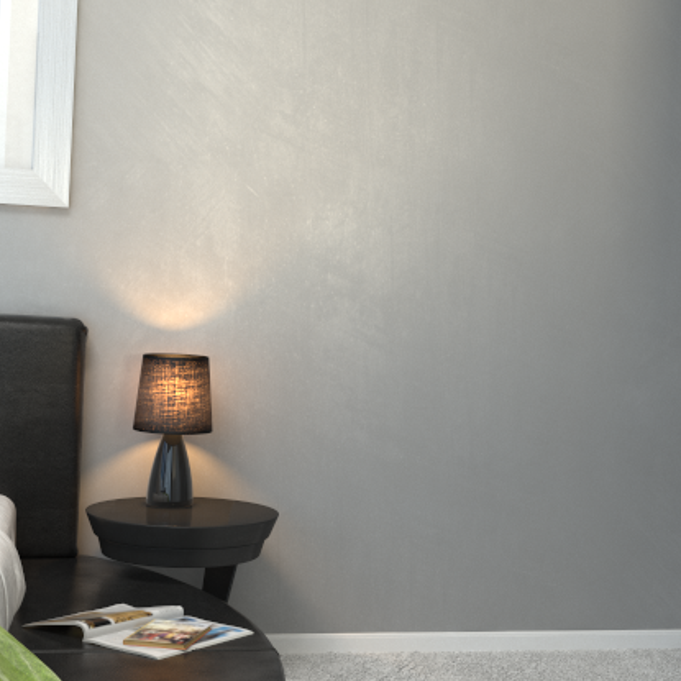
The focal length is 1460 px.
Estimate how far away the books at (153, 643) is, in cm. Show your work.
Edges: (25, 627), (252, 633)
Physical size ≈ 49.2 cm
Size in pixels = √((252 − 25)² + (633 − 627)²) = 227 px
Depth = focal length × physical size / size in pixels = 1460 × 49.2 / 227 = 316.4 cm
